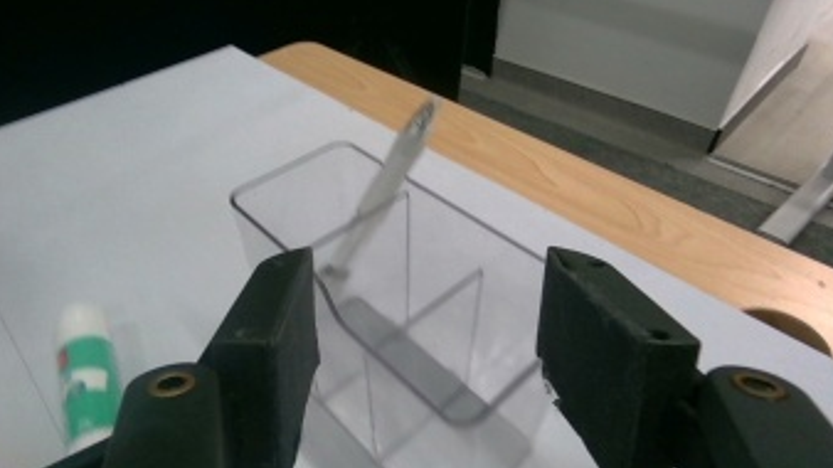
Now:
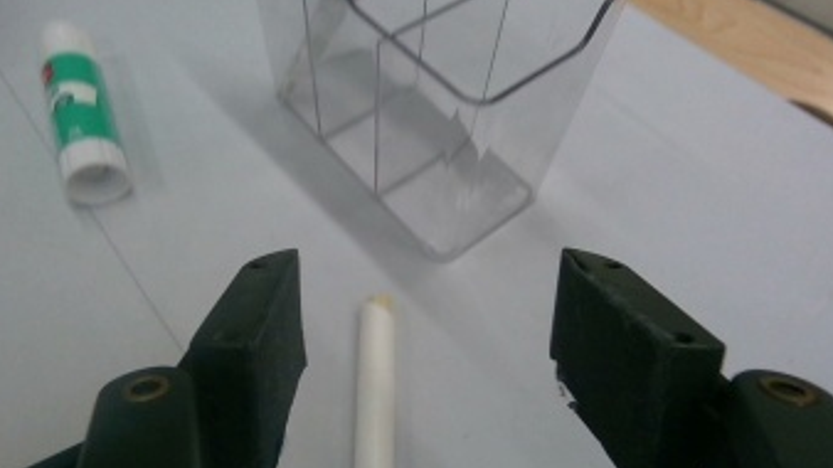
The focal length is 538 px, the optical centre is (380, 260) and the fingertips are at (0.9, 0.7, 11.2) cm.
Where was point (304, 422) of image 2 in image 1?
out of view
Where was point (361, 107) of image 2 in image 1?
[353, 364]
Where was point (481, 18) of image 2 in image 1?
[458, 314]
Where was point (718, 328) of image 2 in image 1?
out of view
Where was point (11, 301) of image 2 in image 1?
out of view
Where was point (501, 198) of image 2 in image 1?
[501, 456]
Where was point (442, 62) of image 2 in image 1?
[427, 345]
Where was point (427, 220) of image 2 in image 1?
out of view
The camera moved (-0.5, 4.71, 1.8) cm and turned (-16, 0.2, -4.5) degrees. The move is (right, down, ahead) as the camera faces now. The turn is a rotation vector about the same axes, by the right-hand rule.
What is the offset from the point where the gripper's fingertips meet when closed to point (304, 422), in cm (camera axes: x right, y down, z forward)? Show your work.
In image 1: out of view, so can't triangulate
Estimated depth ≈ 18.5 cm
Right of the camera = (x − centre x) × depth / focal length = (304 − 380) × 18.5 / 538 = -2.6 cm
Down from the camera = (y − centre y) × depth / focal length = (422 − 260) × 18.5 / 538 = 5.6 cm
Offset = (right, down, depth) − fingertips = (-2.6, 5.6, 18.5) − (0.9, 0.7, 11.2) = (-3.5, 4.9, 7.3) cm
Between the fingers? no
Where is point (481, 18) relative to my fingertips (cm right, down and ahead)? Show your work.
In image 1: (458, 314)
Lens distortion: small
With the camera's turn undone = (458, 314) rotated by (16, -0.2, 4.5) degrees = (458, 169)
Shift in y = 169 − 18 = 151 px
Pixels from centre = 169 − 260 = -91 px
Depth = (focal length × move down − pixels from centre × move ahead) / shift = (538 × 4.71 − (-91) × 1.8) / 151 = (2533.98 − (-163.8)) / 151 = 2697.78 / 151 = 17.9 cm
Right of the camera = (x − centre x) × depth / focal length = (481 − 380) × 17.9 / 538 = 3.4 cm
Down from the camera = (y − centre y) × depth / focal length = (18 − 260) × 17.9 / 538 = -8.1 cm
Offset = (right, down, depth) − fingertips = (3.4, -8.1, 17.9) − (0.9, 0.7, 11.2) = (2.5, -8.8, 6.7) cm
Between the fingers? no
